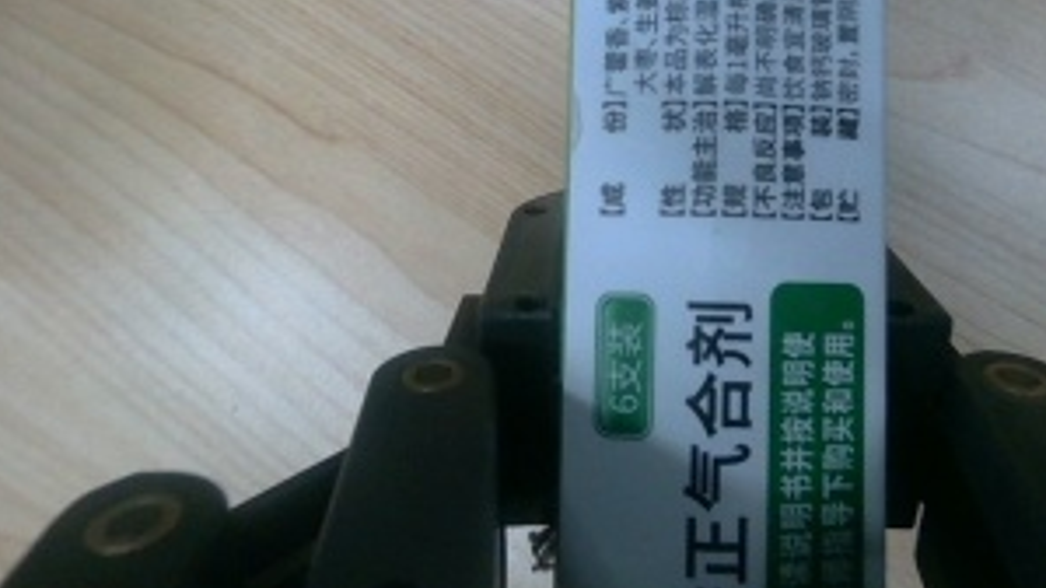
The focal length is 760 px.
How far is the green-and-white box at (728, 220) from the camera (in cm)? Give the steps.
Actual size ≈ 3.0 cm
Edge pixels: (564, 217), (882, 223)
Size in pixels = √((882 - 564)² + (223 - 217)²) = 318 px
Depth = focal length × actual size / size in pixels = 760 × 3.0 / 318 = 7.2 cm
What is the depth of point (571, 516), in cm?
7.0
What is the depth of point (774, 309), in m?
0.07
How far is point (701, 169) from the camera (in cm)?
7.2
